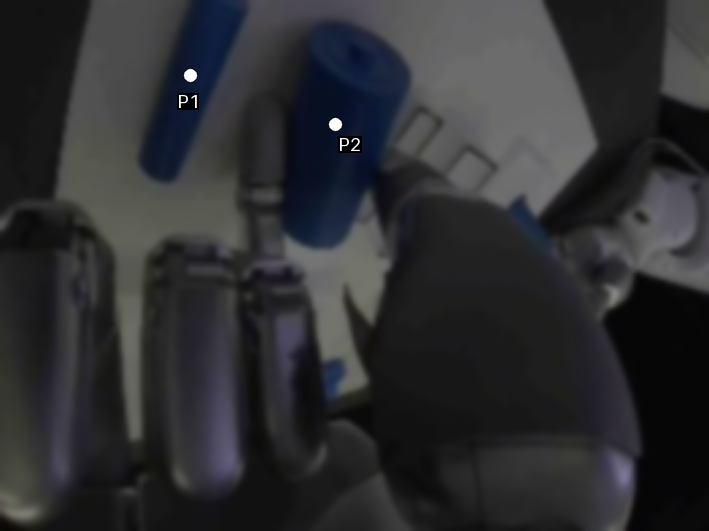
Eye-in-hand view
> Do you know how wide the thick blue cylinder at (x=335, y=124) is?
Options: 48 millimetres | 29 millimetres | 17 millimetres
29 millimetres
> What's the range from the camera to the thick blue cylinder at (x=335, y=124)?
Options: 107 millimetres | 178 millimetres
107 millimetres
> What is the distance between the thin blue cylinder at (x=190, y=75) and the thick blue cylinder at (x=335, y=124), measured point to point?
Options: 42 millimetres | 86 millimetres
42 millimetres
